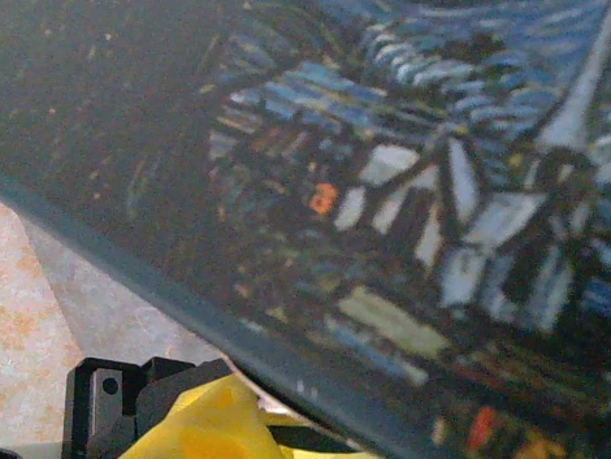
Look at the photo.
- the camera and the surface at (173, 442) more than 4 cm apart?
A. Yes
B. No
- A. Yes
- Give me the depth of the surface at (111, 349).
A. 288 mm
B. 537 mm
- B. 537 mm
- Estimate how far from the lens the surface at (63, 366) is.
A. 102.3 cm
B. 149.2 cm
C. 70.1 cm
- C. 70.1 cm
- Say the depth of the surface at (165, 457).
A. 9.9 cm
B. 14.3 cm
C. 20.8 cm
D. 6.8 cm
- D. 6.8 cm
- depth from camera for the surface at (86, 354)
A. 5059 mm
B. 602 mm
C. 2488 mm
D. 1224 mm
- B. 602 mm
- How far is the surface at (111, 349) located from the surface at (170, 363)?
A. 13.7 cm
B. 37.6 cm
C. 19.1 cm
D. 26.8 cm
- B. 37.6 cm
